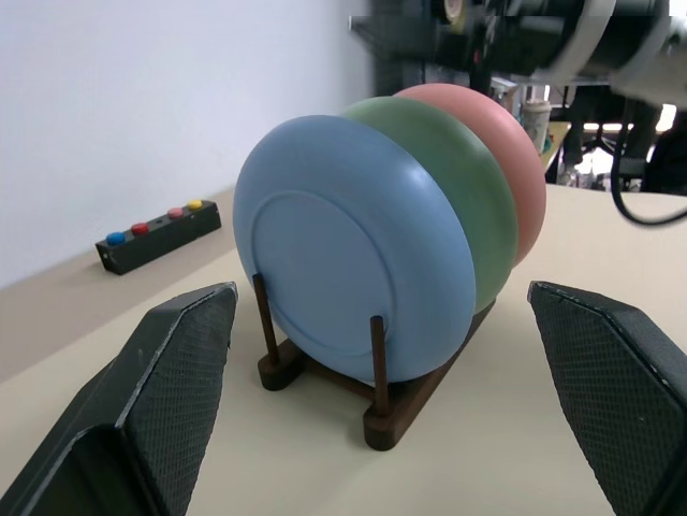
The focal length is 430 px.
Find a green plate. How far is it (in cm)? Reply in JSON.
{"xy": [461, 184], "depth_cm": 25.5}
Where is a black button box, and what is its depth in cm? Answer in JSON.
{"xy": [159, 237], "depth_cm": 57.3}
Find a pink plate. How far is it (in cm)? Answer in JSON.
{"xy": [505, 140], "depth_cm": 30.3}
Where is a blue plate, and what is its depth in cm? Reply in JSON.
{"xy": [355, 252], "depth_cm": 23.6}
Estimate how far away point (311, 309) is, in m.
0.281
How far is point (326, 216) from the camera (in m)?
0.236
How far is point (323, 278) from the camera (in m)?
0.261
